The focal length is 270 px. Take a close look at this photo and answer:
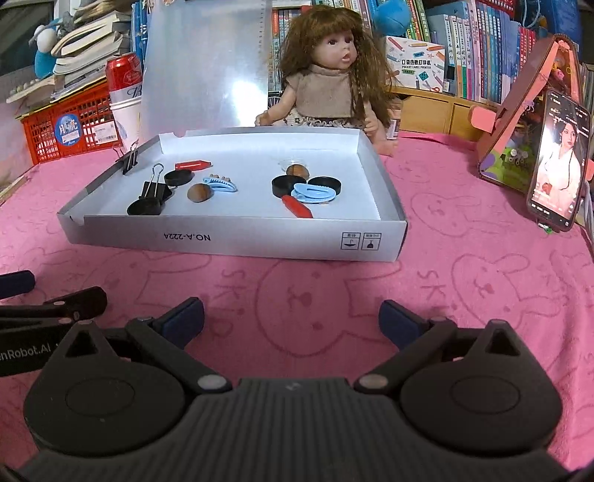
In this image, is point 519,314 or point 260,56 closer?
point 519,314

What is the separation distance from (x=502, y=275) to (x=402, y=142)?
12.24 inches

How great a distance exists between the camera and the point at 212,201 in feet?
0.848

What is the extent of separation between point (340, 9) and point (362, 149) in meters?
0.218

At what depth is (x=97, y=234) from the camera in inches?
7.68

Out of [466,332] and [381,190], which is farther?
[381,190]

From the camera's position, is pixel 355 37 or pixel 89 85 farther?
pixel 89 85

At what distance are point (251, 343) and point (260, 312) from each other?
22 millimetres

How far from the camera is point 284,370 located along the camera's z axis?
129 millimetres

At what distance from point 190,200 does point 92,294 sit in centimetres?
13.9

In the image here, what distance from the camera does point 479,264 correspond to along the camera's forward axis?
188mm

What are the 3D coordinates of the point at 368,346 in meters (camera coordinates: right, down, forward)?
(0.041, 0.061, 0.140)

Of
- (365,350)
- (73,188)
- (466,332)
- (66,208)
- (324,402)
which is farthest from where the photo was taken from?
(73,188)

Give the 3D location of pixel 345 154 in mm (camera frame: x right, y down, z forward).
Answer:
(68, -109, 352)

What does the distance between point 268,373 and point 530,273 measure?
229 mm

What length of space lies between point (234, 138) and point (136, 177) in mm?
144

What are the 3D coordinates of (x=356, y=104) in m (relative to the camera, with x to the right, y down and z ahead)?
(0.092, -0.191, 0.364)

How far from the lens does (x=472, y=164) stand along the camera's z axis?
0.367 meters

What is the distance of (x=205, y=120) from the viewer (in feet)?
1.329

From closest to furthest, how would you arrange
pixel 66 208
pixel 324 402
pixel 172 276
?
pixel 324 402 < pixel 172 276 < pixel 66 208

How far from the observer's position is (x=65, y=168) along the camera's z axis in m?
0.397

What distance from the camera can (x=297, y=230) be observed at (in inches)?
7.01

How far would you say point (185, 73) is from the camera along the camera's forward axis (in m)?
0.381
